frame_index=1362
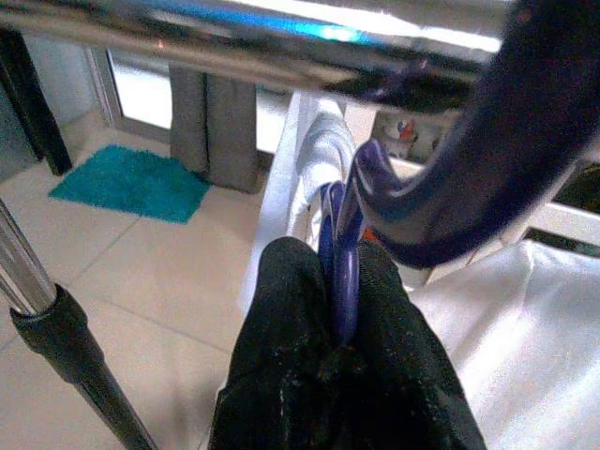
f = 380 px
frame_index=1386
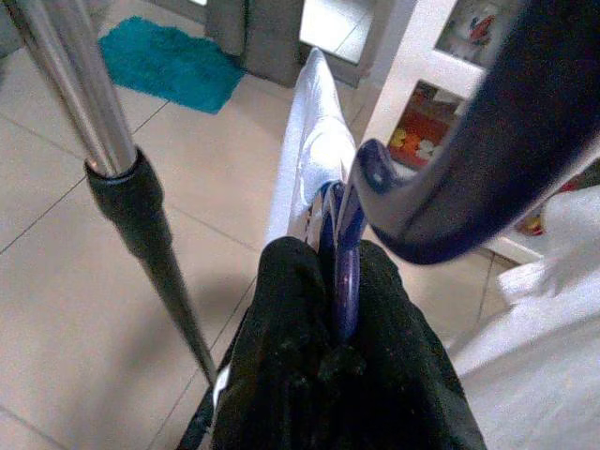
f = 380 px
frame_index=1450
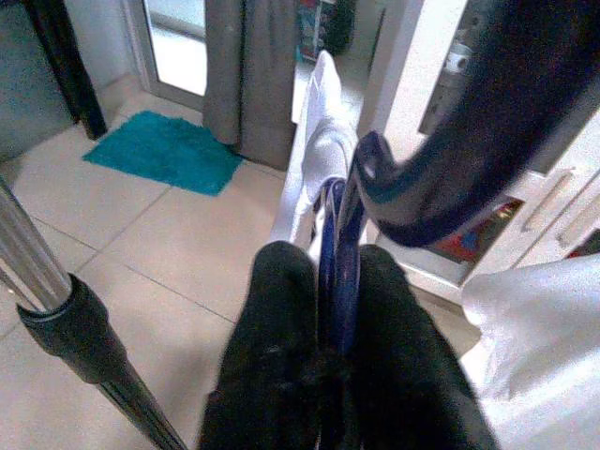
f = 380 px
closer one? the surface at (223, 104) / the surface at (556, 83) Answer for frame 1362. The surface at (556, 83) sits closer.
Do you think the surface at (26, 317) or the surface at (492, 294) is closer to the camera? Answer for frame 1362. That's the surface at (26, 317).
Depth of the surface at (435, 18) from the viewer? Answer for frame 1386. Estimated at 63.6 cm.
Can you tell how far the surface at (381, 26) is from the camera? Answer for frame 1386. That's 105.3 cm.
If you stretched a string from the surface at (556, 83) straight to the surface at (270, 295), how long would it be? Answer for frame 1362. Around 5.5 cm.
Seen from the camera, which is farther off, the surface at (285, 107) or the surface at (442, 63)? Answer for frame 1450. That would be the surface at (285, 107).
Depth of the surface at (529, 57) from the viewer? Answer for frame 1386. It's roughly 5.5 cm from the lens.
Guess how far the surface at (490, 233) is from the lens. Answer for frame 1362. It's about 6.1 cm away.
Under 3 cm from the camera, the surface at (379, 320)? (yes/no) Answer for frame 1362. no
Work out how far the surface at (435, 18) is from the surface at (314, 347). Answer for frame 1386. 71.7 cm
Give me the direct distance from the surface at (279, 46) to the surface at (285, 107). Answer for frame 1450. Somewhere around 17.0 cm.
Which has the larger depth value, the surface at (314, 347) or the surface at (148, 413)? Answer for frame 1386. Looks like the surface at (148, 413).
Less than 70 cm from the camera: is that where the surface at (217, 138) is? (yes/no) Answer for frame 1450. no
